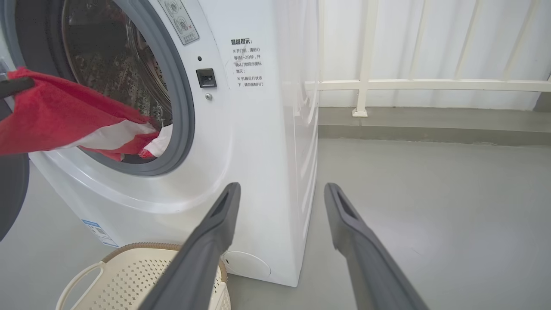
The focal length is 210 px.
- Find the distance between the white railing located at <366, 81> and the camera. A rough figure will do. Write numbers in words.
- eight hundred seventy-six millimetres
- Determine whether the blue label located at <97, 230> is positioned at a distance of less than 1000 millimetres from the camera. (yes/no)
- yes
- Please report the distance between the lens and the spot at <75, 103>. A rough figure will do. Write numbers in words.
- two hundred fifty-nine millimetres
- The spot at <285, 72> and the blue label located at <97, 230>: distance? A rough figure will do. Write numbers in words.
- six hundred thirty-nine millimetres
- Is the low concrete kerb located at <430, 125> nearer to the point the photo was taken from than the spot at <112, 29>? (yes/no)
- no
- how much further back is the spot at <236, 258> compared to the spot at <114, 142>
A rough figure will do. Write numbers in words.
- ninety-one millimetres
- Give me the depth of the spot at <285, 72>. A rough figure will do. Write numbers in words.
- two hundred sixteen millimetres
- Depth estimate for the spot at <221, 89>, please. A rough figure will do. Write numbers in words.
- two hundred forty-five millimetres
